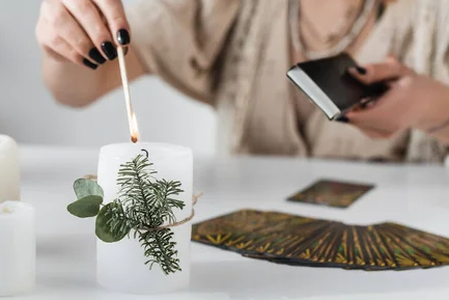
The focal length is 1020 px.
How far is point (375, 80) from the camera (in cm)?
115.9
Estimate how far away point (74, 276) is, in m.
0.797
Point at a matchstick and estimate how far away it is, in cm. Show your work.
Pixel: (128, 96)
Endpoints: (119, 46), (135, 142)
Apparent size = sqrt((135 - 119)^2 + (142 - 46)^2) = 97 px
Actual size ≈ 7.5 cm
Depth = focal length * actual size / apparent size = 1020 * 7.5 / 97 = 78.9 cm
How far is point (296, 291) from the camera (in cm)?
77.7
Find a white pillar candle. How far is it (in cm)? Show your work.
Pixel: (130, 249)
Endpoints: (138, 293), (151, 143)
Apparent size = sqrt((151 - 138)^2 + (293 - 143)^2) = 151 px
Actual size ≈ 11.1 cm
Depth = focal length * actual size / apparent size = 1020 * 11.1 / 151 = 75.0 cm
